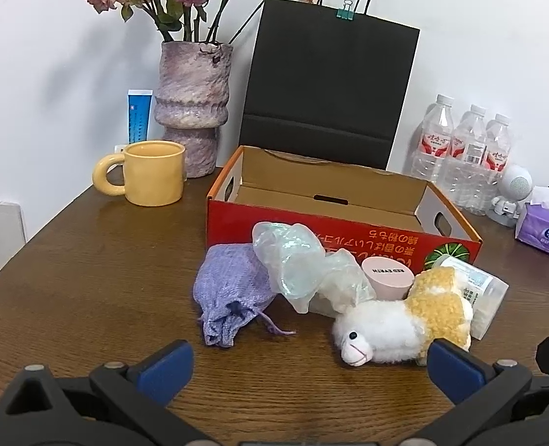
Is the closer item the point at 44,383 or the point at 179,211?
the point at 44,383

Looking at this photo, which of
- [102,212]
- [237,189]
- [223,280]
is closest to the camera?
[223,280]

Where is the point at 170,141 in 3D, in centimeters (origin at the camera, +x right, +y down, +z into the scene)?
(-18.6, -14.6, 63.0)

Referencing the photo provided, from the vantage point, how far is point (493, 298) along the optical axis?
32.3 centimetres

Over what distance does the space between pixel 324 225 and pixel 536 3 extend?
2.381 ft

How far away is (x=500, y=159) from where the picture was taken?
0.659 metres

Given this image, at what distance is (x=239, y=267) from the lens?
328 millimetres

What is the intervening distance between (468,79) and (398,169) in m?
0.252

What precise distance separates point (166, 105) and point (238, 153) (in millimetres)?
160

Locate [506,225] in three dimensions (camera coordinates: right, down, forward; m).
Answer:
(0.506, -0.003, 0.696)

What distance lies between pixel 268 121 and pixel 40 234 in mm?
390

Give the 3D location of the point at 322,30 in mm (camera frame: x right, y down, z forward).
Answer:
(69, -309, 531)

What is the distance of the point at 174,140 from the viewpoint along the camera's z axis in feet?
2.053

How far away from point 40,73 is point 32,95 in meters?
0.057

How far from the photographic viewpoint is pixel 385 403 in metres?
0.262

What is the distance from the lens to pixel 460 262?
0.359 m

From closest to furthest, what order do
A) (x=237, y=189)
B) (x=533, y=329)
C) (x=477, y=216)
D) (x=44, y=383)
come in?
(x=44, y=383) < (x=533, y=329) < (x=237, y=189) < (x=477, y=216)

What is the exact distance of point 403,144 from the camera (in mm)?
721

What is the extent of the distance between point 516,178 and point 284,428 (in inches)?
28.01

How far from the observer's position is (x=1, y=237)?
0.848 metres

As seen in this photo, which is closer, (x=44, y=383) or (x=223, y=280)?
(x=44, y=383)

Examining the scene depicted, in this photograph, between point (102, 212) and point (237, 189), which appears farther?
point (237, 189)

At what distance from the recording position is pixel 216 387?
263mm
